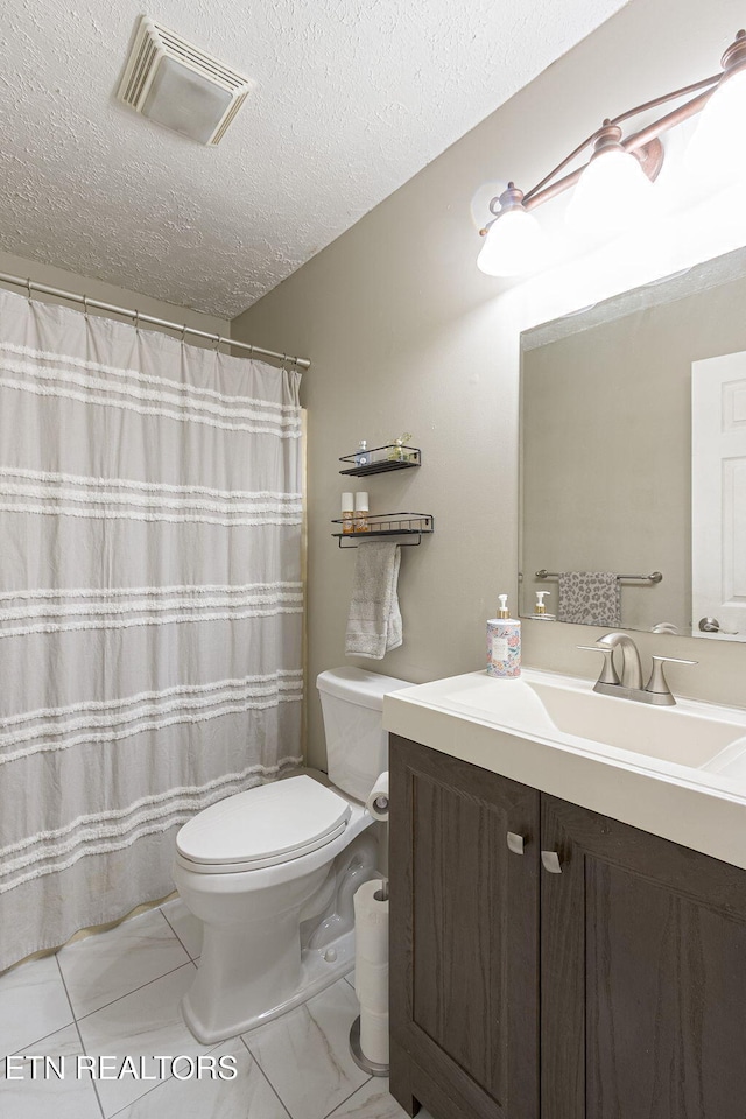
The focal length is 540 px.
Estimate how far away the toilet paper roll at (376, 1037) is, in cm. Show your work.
Opposite edges: (374, 1011), (374, 1063)
Physical size ≈ 12.1 cm
Size in pixels = 1063 - 1011 = 52 px
Distance from the camera = focal length · physical size / size in pixels = 540 · 12.1 / 52 = 125.7 cm
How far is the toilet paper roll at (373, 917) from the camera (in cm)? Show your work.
Opposite edges: (374, 879), (374, 965)
Physical size ≈ 19.8 cm
Size in pixels = 965 - 879 = 86 px
Distance from the camera = focal length · physical size / size in pixels = 540 · 19.8 / 86 = 124.3 cm
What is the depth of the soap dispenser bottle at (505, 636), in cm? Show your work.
Opposite edges: (504, 594), (503, 678)
Physical size ≈ 19.9 cm
Size in pixels = √((504 - 503)² + (678 - 594)²) = 84 px
Distance from the camera = focal length · physical size / size in pixels = 540 · 19.9 / 84 = 127.9 cm
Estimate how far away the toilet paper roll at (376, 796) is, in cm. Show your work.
Opposite edges: (383, 771), (382, 821)
Physical size ≈ 12.1 cm
Size in pixels = √((383 - 382)² + (821 - 771)²) = 50 px
Distance from the camera = focal length · physical size / size in pixels = 540 · 12.1 / 50 = 130.7 cm
